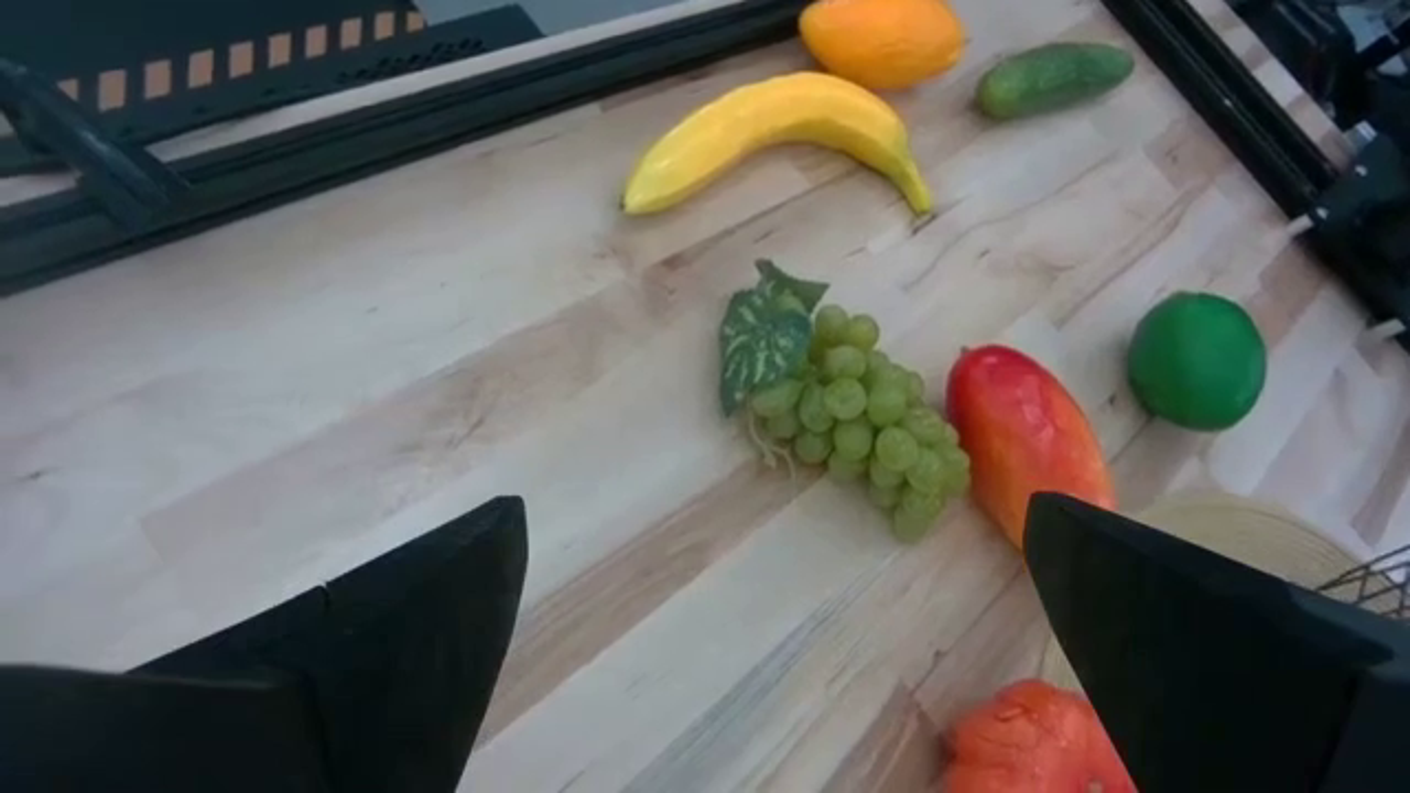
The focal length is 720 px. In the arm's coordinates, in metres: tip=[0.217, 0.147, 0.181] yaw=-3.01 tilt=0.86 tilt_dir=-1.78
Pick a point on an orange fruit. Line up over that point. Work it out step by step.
Orange fruit: pixel (884, 42)
Spot straight below the gripper: (557, 656)
Offset right in the image ≈ 0.150 m
Offset up in the image ≈ 0.345 m
Image right, in the arm's axes = (cos(yaw), sin(yaw)) = (cos(-3.01), sin(-3.01)) = (-0.991, -0.131)
Image up, in the arm's axes = (-sin(yaw), cos(yaw)) = (0.131, -0.991)
Move = offset right × image right + offset up × image up = 0.150 × (-0.991, -0.131) + 0.345 × (0.131, -0.991) = (-0.103, -0.362) m
New position = tip + move = (0.217, 0.147) + (-0.103, -0.362) = (0.114, -0.215) m
Length of the move = √((-0.103)² + (-0.362)²) = 0.376 m
Lined up already (within 0.02 m)? 0.376 ≥ 0.02, so no
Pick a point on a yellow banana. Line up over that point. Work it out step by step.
Yellow banana: pixel (800, 109)
Spot straight below the gripper: (557, 656)
Offset right in the image ≈ 0.097 m
Offset up in the image ≈ 0.282 m
Image right, in the arm's axes = (cos(yaw), sin(yaw)) = (cos(-3.01), sin(-3.01)) = (-0.991, -0.131)
Image up, in the arm's axes = (-sin(yaw), cos(yaw)) = (0.131, -0.991)
Move = offset right × image right + offset up × image up = 0.097 × (-0.991, -0.131) + 0.282 × (0.131, -0.991) = (-0.059, -0.292) m
New position = tip + move = (0.217, 0.147) + (-0.059, -0.292) = (0.158, -0.145) m
Length of the move = √((-0.059)² + (-0.292)²) = 0.298 m
Lined up already (within 0.02 m)? 0.298 ≥ 0.02, so no
